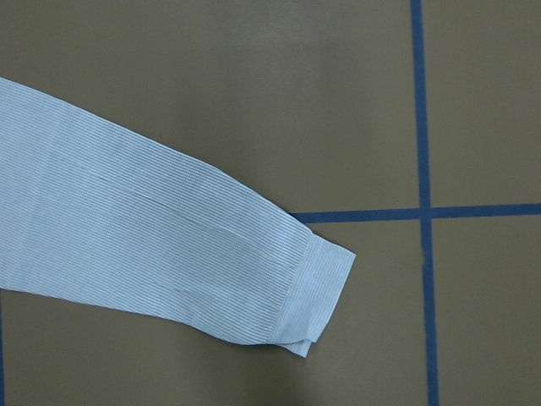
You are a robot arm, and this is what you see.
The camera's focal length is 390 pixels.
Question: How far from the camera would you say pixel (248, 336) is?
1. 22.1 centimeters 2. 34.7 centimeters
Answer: 2. 34.7 centimeters

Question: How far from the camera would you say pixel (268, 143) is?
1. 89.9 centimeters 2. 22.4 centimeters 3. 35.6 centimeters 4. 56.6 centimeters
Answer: 3. 35.6 centimeters

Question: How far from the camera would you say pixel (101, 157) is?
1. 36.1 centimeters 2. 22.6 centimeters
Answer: 1. 36.1 centimeters

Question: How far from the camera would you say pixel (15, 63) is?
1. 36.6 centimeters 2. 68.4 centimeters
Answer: 1. 36.6 centimeters

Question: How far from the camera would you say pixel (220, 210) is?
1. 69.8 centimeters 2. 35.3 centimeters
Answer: 2. 35.3 centimeters

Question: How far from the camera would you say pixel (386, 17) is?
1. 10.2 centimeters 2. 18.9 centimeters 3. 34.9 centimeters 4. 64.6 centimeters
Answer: 3. 34.9 centimeters

